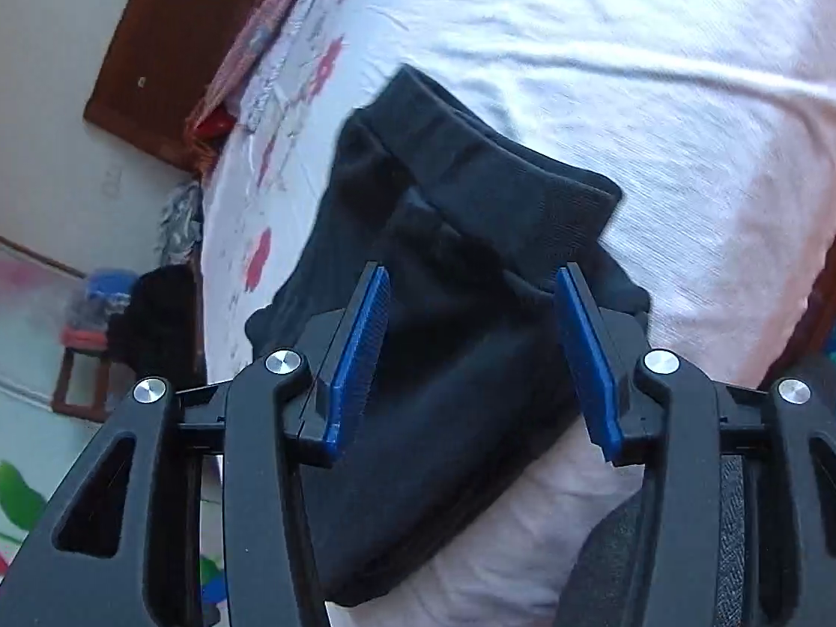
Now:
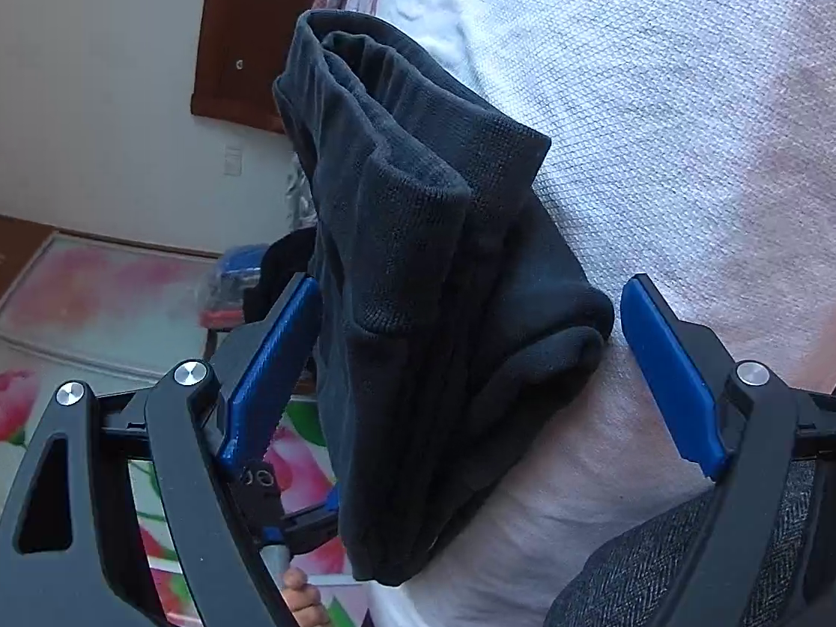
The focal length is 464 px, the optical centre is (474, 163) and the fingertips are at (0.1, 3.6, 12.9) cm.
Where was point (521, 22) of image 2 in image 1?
[576, 119]
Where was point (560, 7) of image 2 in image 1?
[617, 117]
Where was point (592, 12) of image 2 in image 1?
[645, 125]
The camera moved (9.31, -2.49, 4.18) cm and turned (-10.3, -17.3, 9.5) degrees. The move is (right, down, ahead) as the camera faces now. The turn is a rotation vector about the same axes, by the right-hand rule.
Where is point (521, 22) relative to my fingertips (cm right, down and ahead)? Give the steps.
Match in image 1: (576, 119)
Lens distortion: small
Without the rotation = (576, 119) rotated by (10.3, 17.3, -9.5) degrees = (728, -11)
Disparity in x = 728 - 521 = 207 px
Pixels from centre = 728 - 474 = 254 px
Depth = (focal length * move right - pixels from centre * move ahead) / disparity = (464 * 9.31 - 254 * 4.18) / 207 = (4319.84 - 1061.72) / 207 = 3258.12 / 207 = 15.7 cm
Right of the camera: about 1.7 cm
Down from the camera: about -4.9 cm
From the fingertips = (right, down, depth) - fingertips = (1.7, -4.9, 15.7) - (0.1, 3.6, 12.9) = (1.6, -8.5, 2.8) cm
If I closed now, would that point be between the fingertips? no
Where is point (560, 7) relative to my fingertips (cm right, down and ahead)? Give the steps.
Match in image 1: (617, 117)
Lens distortion: small
Without the rotation = (617, 117) rotated by (10.3, 17.3, -9.5) degrees = (783, -26)
Disparity in x = 783 - 560 = 223 px
Pixels from centre = 783 - 474 = 309 px
Depth = (focal length * move right - pixels from centre * move ahead) / disparity = (464 * 9.31 - 309 * 4.18) / 223 = (4319.84 - 1291.62) / 223 = 3028.22 / 223 = 13.6 cm
Right of the camera: about 2.7 cm
Down from the camera: about -4.8 cm
From the fingertips = (right, down, depth) - fingertips = (2.7, -4.8, 13.6) - (0.1, 3.6, 12.9) = (2.6, -8.4, 0.7) cm
If I closed now, would that point be between the fingertips? no
